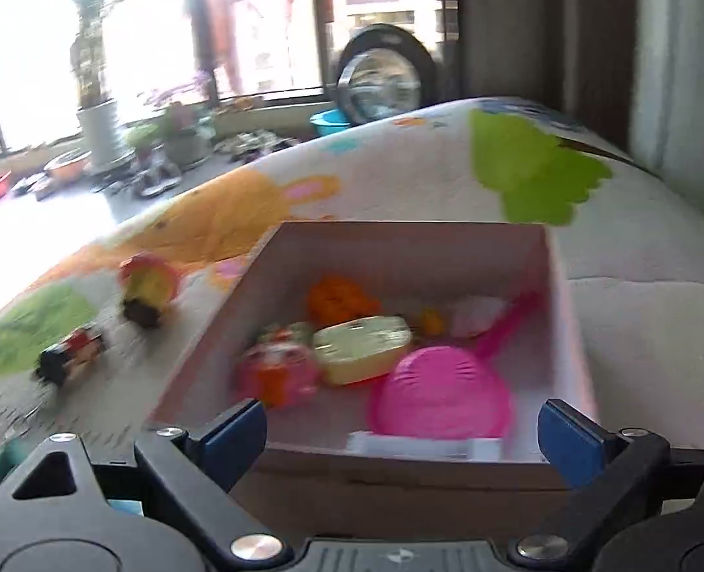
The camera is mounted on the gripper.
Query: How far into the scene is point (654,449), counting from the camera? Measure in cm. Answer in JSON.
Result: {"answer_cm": 7.5}
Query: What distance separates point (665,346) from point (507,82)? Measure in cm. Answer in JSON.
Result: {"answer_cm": 60.0}
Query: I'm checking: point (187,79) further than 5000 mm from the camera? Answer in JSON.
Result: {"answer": false}
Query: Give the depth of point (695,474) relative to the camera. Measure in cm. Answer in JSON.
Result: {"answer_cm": 7.0}
